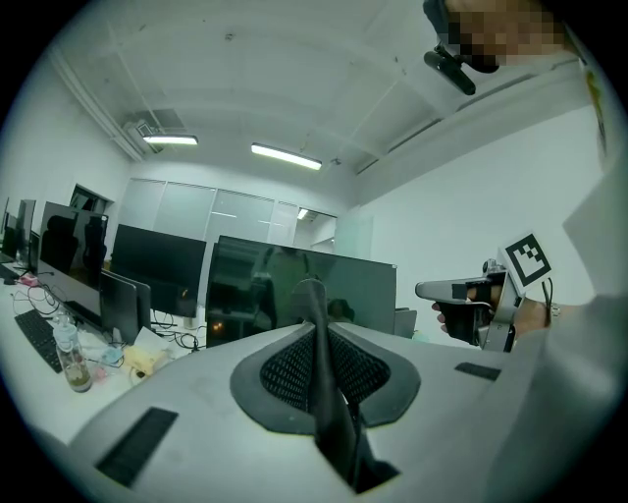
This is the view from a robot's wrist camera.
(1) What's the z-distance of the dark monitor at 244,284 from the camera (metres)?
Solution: ~0.34 metres
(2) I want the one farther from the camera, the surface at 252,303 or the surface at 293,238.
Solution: the surface at 293,238
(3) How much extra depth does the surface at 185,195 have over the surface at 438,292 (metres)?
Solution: ~2.06 metres
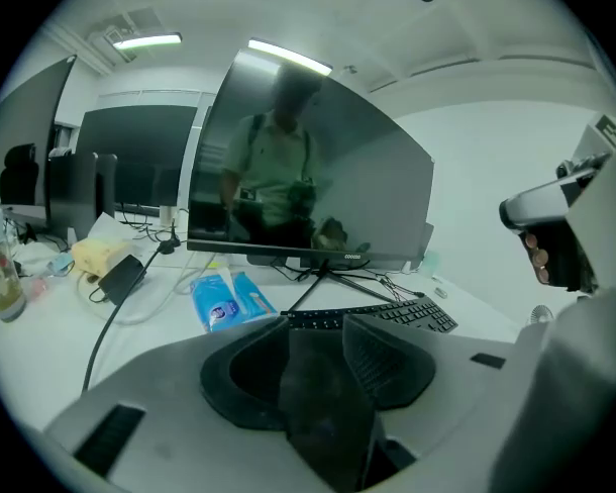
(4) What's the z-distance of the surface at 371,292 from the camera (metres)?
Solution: ~0.39 metres
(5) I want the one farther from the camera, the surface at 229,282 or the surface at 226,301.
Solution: the surface at 229,282
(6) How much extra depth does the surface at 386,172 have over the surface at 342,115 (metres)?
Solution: ~0.08 metres
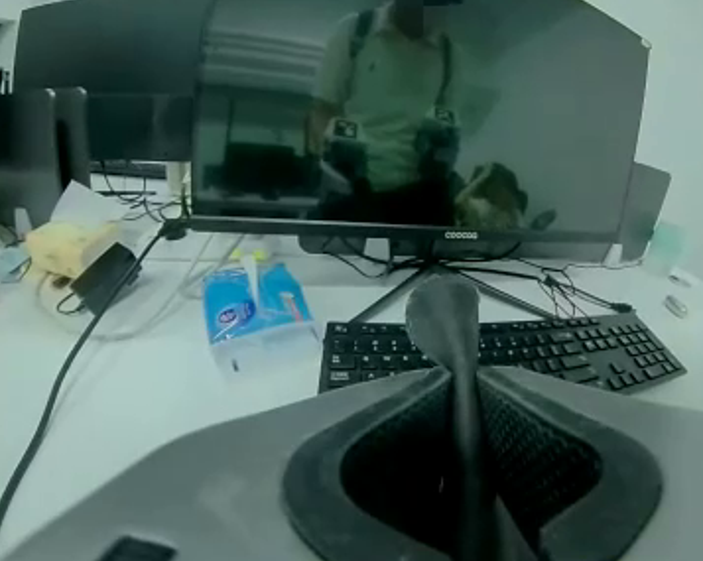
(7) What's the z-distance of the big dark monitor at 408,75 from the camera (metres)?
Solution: ~0.26 metres
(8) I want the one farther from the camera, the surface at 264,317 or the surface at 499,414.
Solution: the surface at 264,317
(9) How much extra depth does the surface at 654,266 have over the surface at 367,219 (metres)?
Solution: ~0.13 metres
